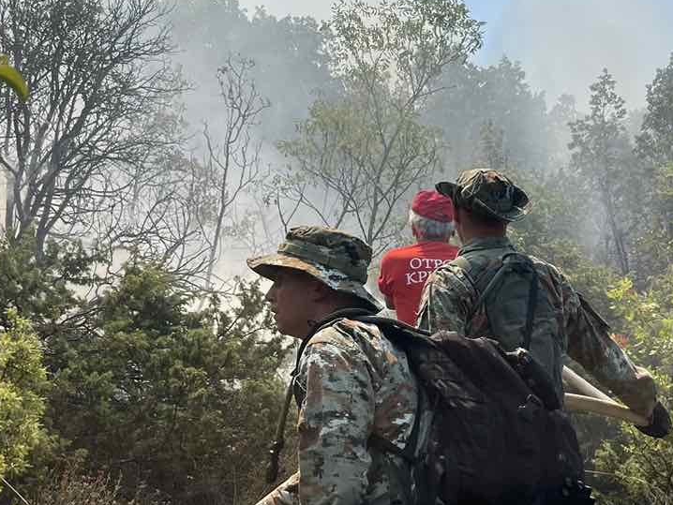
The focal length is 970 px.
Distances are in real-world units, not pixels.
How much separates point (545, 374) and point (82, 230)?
10.7 metres

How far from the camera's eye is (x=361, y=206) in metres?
19.3

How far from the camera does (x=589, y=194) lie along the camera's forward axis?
1531 inches

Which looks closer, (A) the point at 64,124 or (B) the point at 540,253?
(A) the point at 64,124

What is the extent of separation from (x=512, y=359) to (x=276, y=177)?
1627 cm

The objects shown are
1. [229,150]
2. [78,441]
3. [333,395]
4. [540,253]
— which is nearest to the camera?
[333,395]

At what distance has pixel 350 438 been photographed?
2.48 m

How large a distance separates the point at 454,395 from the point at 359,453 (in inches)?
13.2

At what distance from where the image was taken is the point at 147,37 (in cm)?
1626

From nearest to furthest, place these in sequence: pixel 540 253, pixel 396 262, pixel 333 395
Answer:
pixel 333 395
pixel 396 262
pixel 540 253

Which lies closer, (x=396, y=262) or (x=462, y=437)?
(x=462, y=437)

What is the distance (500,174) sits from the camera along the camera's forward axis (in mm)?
3711

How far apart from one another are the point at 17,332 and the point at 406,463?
127 cm

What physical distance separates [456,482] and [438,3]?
15.9 m

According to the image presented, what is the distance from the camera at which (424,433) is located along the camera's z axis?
8.66ft

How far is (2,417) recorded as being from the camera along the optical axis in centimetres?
238

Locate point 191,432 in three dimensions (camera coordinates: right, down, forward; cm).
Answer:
(-92, 115, 613)

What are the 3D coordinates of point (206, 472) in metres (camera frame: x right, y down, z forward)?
(-0.85, 1.44, 6.24)

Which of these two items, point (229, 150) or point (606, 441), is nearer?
point (606, 441)

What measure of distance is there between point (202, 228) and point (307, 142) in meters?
3.91

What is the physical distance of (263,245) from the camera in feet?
93.3

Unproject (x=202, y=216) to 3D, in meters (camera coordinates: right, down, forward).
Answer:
(-2.30, -0.60, 16.78)

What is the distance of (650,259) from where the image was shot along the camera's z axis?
74.6ft
